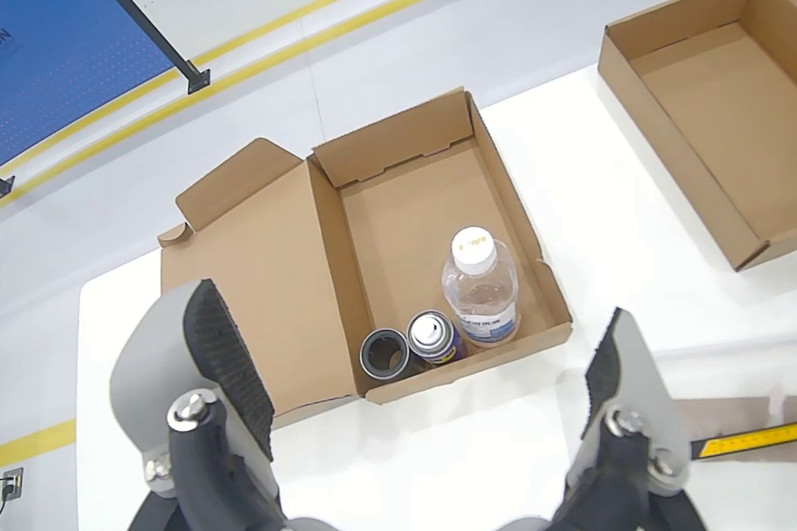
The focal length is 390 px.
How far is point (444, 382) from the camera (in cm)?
41.6
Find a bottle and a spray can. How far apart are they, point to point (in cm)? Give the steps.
Bottle: at (481, 285), depth ~ 29.4 cm
Spray can: at (435, 339), depth ~ 34.1 cm
Offset across the image ~ 5.7 cm
Depth offset = 34.1 - 29.4 = 4.7 cm
Distance = sqrt(offset across the image**2 + depth offset**2) = sqrt(5.7**2 + 4.7**2) = 7.4 cm
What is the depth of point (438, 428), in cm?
41.6
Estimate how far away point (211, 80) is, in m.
2.060
